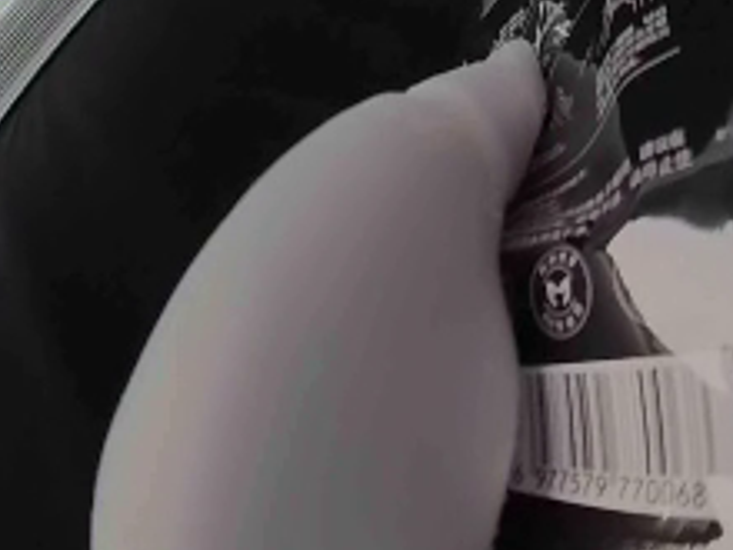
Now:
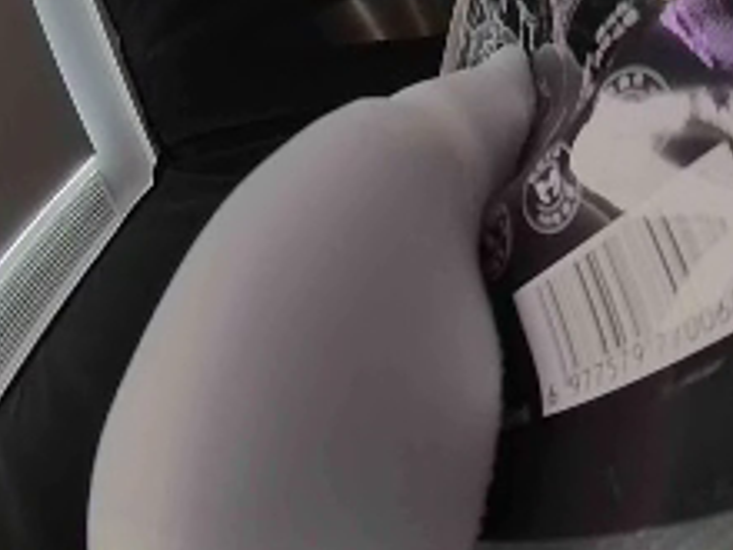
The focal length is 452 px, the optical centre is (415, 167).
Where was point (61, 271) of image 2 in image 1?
[66, 3]
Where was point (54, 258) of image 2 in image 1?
out of view
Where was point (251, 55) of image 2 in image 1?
out of view
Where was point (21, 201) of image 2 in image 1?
out of view
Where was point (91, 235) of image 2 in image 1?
out of view
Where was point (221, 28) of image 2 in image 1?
out of view
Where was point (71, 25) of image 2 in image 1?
out of view
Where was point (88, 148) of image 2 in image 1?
out of view
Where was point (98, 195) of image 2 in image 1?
out of view
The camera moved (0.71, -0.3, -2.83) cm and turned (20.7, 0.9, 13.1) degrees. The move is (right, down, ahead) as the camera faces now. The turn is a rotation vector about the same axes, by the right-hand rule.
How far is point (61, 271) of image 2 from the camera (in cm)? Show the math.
In image 1: (66, 3)
Lens distortion: too large to triangulate
Estimated depth ≈ 106.6 cm
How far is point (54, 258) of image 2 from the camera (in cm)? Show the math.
In image 1: out of view, so can't triangulate
Estimated depth ≈ 105.1 cm
